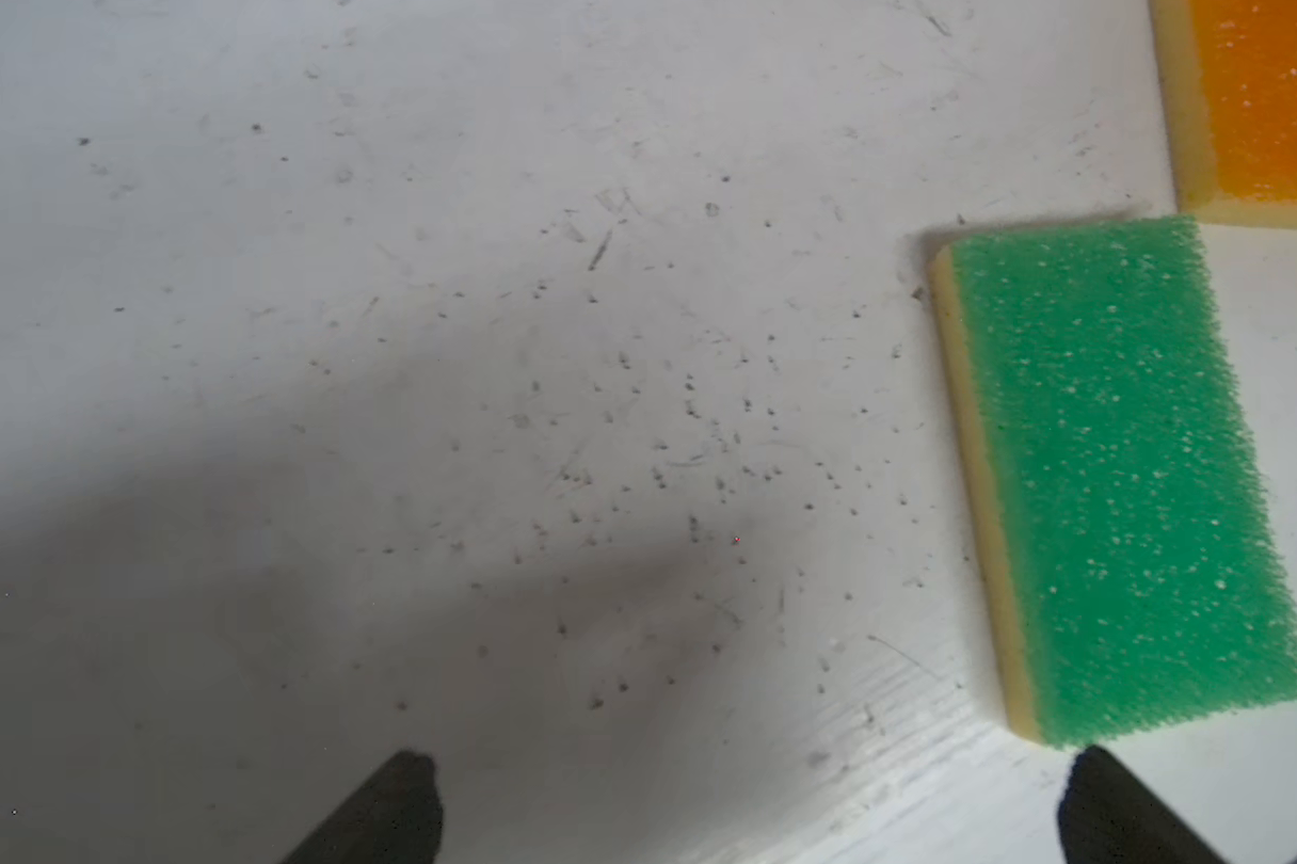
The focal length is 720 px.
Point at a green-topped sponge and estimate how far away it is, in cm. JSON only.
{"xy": [1143, 618], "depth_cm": 16.6}
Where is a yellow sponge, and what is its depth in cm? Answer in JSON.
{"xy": [1285, 41], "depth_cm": 20.7}
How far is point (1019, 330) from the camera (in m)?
0.177
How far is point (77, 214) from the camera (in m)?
0.174
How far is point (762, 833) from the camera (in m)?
0.166
